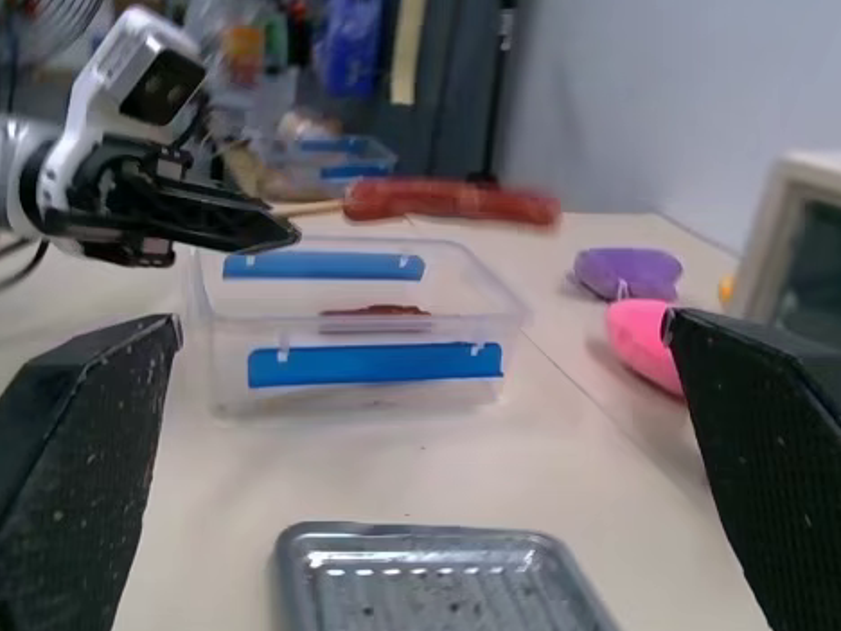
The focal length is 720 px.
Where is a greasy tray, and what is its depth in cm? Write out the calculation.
Pixel: (416, 621)
Edge pixels: (286, 619), (610, 619)
Apparent size = 610 − 286 = 324 px
True size ≈ 13.5 cm
Depth = focal length × true size / apparent size = 720 × 13.5 / 324 = 30.0 cm
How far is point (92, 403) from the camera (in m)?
0.073
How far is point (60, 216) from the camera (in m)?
0.347
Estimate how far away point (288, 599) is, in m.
0.277
